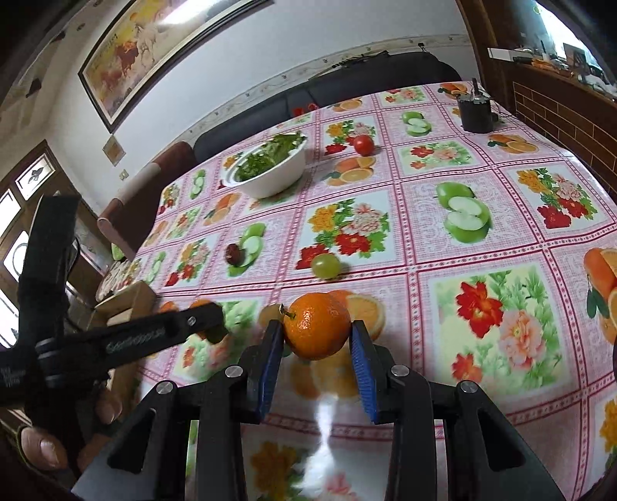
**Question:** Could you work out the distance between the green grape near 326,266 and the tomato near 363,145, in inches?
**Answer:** 8.8 in.

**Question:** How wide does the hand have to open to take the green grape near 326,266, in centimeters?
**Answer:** 2.6 cm.

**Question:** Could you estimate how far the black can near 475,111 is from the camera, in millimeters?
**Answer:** 239 mm.

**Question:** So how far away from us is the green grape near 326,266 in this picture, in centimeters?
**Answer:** 19.7 cm.

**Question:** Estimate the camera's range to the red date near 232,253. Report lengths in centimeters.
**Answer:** 27.2 cm.

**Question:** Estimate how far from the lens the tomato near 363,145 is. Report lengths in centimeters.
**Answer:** 31.7 cm.

